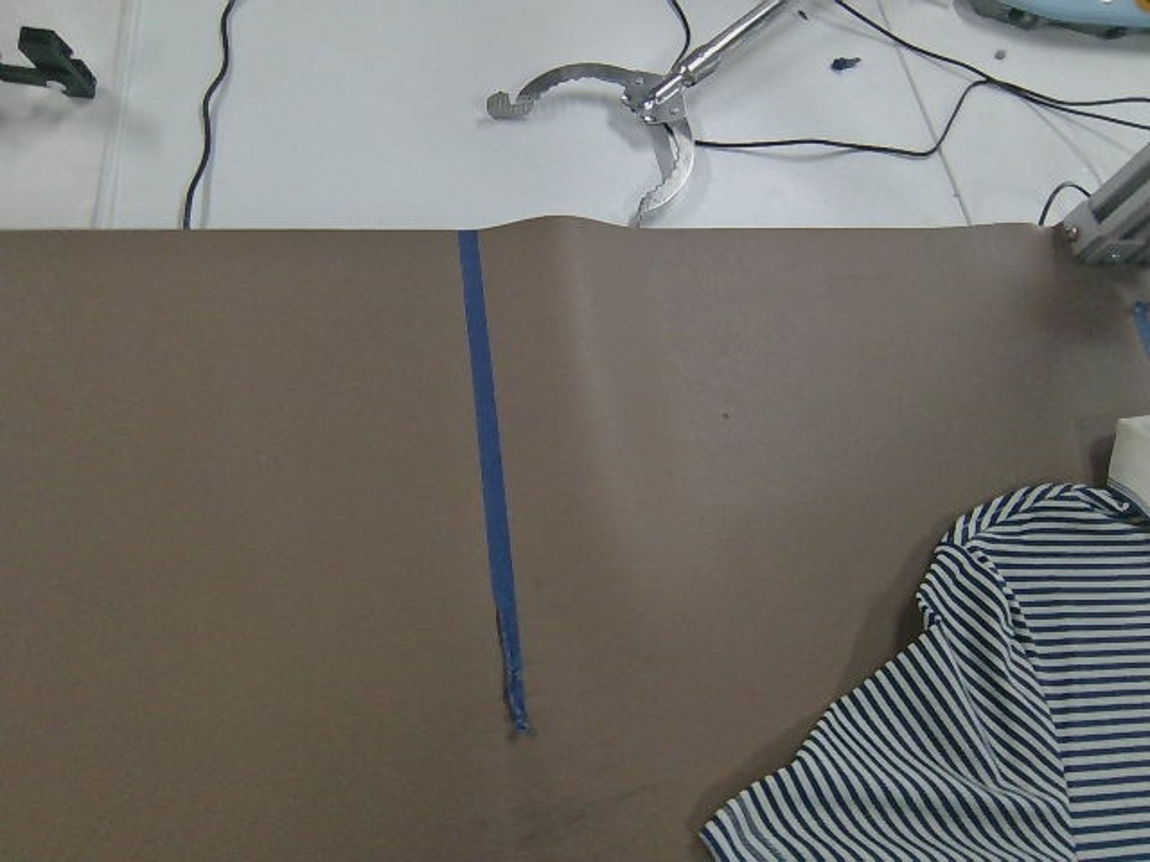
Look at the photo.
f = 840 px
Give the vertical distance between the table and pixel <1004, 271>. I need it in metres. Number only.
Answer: 0.00
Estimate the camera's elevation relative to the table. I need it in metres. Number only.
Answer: 0.36
